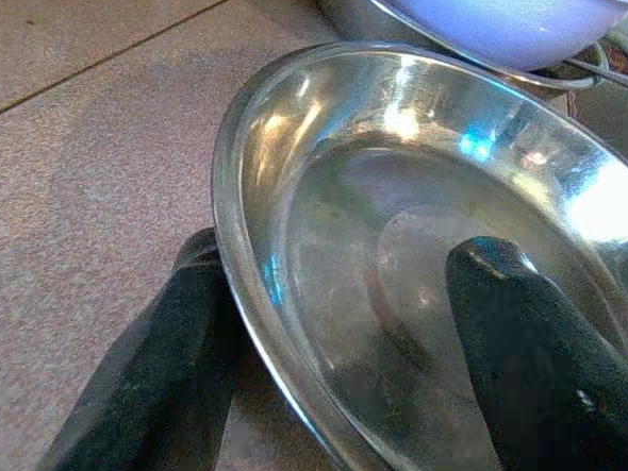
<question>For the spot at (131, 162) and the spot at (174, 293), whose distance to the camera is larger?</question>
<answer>the spot at (131, 162)</answer>
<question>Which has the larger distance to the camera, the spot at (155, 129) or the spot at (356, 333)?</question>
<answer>the spot at (155, 129)</answer>
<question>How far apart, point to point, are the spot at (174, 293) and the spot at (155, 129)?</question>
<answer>77 mm</answer>
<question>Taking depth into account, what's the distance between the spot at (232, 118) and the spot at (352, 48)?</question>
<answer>59 mm</answer>
